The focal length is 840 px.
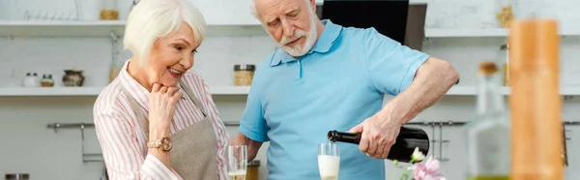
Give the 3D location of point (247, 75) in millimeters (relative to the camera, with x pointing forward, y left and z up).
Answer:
(5008, 250, 89)

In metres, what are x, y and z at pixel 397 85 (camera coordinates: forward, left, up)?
(2.50, -0.32, 0.01)

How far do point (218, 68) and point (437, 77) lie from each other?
3029 millimetres

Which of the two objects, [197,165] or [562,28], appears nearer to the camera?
[197,165]

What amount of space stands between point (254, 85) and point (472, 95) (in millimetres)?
2609

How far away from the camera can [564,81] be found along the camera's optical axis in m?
5.30

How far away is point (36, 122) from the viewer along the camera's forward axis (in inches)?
213

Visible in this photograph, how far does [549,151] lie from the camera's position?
0.70 metres

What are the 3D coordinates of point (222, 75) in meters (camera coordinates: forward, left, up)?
(5.33, 0.43, 0.09)

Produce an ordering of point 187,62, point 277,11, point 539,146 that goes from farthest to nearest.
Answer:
point 277,11
point 187,62
point 539,146

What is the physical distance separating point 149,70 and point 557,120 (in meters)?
1.59

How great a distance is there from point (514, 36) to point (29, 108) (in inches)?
199

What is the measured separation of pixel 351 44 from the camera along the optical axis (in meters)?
2.66

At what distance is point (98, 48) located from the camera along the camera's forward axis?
5.32 m

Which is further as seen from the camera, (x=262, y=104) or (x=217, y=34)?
(x=217, y=34)

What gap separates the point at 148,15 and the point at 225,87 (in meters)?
2.86

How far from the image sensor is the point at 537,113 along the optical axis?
711 millimetres

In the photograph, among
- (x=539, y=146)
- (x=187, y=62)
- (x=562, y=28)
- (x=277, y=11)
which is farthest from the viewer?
(x=562, y=28)

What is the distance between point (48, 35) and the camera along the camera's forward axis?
5320mm

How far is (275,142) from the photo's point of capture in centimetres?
269

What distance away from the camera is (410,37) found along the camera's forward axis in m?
4.95

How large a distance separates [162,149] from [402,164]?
329cm
